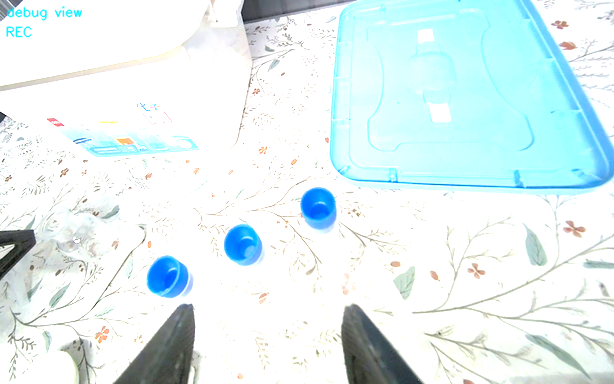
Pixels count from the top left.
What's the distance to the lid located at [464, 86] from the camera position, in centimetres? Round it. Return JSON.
{"estimate_cm": 33}
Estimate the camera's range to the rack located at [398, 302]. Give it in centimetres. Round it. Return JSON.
{"estimate_cm": 24}
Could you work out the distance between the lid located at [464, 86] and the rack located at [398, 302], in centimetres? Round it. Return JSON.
{"estimate_cm": 25}
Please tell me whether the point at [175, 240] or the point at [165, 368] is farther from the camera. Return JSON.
{"estimate": "point at [175, 240]"}
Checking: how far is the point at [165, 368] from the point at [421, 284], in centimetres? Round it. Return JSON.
{"estimate_cm": 23}
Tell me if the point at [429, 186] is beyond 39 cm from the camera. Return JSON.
{"estimate": false}
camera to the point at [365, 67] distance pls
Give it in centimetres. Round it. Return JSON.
{"estimate_cm": 37}
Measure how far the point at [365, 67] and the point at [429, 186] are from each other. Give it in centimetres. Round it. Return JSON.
{"estimate_cm": 19}
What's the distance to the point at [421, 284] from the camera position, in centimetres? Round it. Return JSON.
{"estimate_cm": 25}
